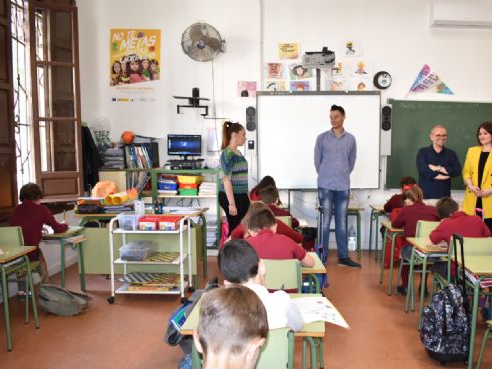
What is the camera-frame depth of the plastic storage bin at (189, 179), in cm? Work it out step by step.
Edge pixels: (177, 179), (202, 179)
True size parallel to the image plane ≈ 29.4 cm
Size in pixels = 202 - 177 = 25 px
Focal length ≈ 530 px
Distance = focal length * true size / size in pixels = 530 * 29.4 / 25 = 623.3 cm
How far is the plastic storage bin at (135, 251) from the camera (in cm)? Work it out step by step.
Edge pixels: (119, 250), (155, 250)
True size parallel to the image plane ≈ 31.9 cm
Size in pixels = 155 - 119 = 36 px
Distance = focal length * true size / size in pixels = 530 * 31.9 / 36 = 469.6 cm
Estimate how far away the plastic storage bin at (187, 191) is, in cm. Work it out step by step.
Edge pixels: (178, 192), (198, 192)
True size parallel to the image plane ≈ 23.4 cm
Size in pixels = 198 - 178 = 20 px
Distance = focal length * true size / size in pixels = 530 * 23.4 / 20 = 620.1 cm
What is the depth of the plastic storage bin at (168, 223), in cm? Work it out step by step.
Edge pixels: (157, 221), (180, 221)
True size parallel to the image plane ≈ 20.0 cm
Size in pixels = 180 - 157 = 23 px
Distance = focal length * true size / size in pixels = 530 * 20.0 / 23 = 460.9 cm
